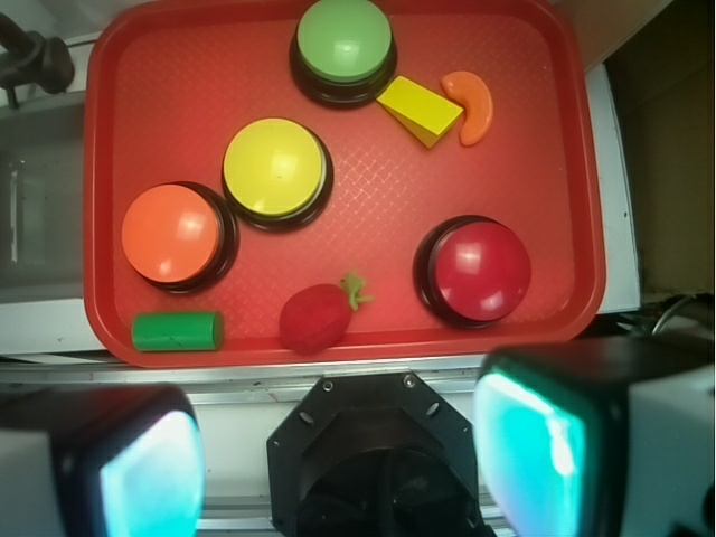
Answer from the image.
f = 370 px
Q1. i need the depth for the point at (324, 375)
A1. About 28 centimeters from the camera.

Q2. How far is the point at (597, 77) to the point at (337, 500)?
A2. Estimated: 40 centimeters.

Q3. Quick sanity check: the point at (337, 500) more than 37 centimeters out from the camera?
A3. no

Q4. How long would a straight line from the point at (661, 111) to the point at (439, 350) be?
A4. 28 centimeters or so.

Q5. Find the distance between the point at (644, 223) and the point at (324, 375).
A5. Just about 30 centimeters.

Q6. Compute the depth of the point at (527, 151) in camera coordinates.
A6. Roughly 30 centimeters from the viewpoint.

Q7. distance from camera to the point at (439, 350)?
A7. It's roughly 28 centimeters from the lens.

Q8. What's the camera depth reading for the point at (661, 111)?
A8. Estimated at 28 centimeters.

